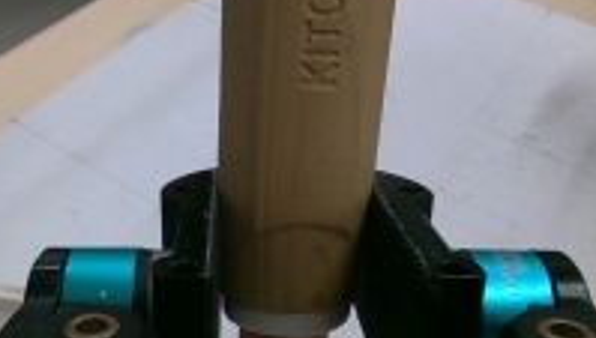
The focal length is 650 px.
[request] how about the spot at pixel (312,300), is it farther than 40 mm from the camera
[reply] Yes.
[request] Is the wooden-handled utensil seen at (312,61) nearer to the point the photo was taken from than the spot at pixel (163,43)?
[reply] Yes.
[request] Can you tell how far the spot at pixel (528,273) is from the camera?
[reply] Roughly 81 mm.
